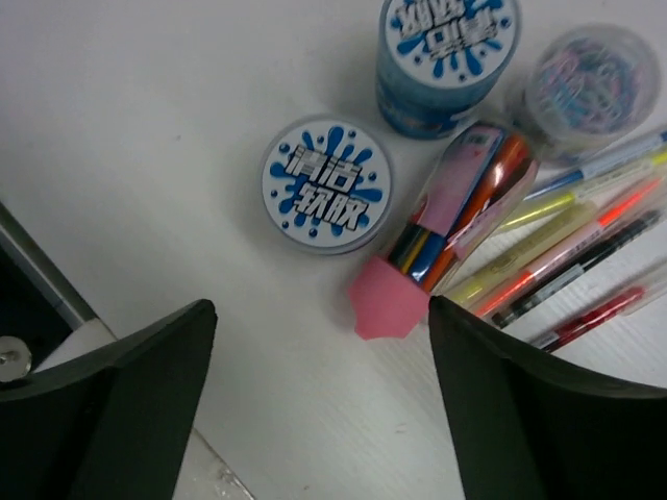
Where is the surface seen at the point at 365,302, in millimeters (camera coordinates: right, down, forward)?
(15, 26, 214)

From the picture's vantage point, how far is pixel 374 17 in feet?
0.829

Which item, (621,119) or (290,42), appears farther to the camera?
(290,42)

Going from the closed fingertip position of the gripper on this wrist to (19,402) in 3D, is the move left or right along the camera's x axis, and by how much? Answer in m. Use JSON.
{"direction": "left", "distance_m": 0.041}

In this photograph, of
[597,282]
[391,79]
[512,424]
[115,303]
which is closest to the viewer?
[512,424]

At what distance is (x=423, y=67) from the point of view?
18.1 centimetres

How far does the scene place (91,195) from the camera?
0.860ft

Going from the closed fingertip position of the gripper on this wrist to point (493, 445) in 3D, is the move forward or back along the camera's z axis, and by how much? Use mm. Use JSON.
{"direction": "back", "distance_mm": 59}

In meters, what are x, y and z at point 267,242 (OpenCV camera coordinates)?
(-0.042, -0.007, 0.253)

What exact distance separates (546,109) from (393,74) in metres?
0.080

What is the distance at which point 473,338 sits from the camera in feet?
0.334

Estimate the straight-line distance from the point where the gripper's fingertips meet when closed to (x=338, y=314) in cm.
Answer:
10.2

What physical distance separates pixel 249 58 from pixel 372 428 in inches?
9.44

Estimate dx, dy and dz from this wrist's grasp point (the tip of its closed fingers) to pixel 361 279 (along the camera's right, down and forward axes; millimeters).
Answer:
(19, -5, 70)

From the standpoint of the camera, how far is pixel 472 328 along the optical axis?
0.108 meters

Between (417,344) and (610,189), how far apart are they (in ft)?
0.472

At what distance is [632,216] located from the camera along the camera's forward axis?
0.236 metres

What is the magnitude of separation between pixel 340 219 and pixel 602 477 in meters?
0.138

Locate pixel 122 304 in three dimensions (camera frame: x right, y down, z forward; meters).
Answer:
(-0.135, 0.033, 0.258)

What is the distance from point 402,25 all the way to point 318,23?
3.66 inches

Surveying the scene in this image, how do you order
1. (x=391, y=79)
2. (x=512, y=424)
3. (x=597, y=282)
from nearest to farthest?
(x=512, y=424)
(x=391, y=79)
(x=597, y=282)

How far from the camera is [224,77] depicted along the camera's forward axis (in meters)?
0.258

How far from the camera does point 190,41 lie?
10.27 inches

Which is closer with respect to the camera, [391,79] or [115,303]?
[391,79]

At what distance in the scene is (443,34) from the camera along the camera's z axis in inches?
7.15

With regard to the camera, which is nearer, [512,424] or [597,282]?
[512,424]

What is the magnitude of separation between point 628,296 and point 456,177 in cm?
12.7
